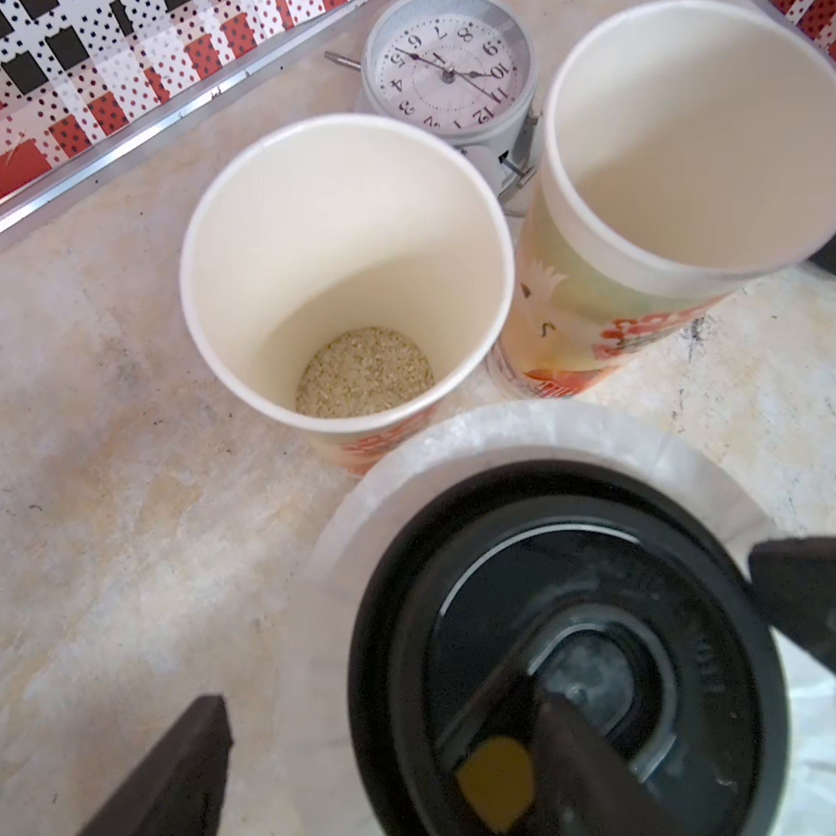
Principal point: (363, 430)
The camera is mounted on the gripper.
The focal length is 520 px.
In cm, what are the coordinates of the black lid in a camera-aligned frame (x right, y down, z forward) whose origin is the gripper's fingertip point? 3.7, -1.8, 0.3
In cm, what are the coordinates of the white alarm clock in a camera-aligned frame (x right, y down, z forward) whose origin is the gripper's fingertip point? 4.6, -25.5, 21.3
